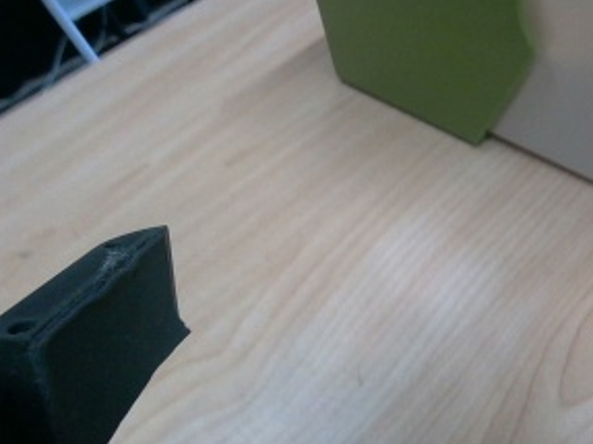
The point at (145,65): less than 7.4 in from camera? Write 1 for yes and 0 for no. 0
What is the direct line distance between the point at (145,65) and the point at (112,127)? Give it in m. That's roughly 0.085 m.
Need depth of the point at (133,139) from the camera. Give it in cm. It's about 34.7 cm away.
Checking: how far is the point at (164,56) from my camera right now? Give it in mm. It's 422 mm away.
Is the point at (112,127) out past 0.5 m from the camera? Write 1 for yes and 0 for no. 0
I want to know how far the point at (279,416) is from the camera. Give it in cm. 18.2 cm.
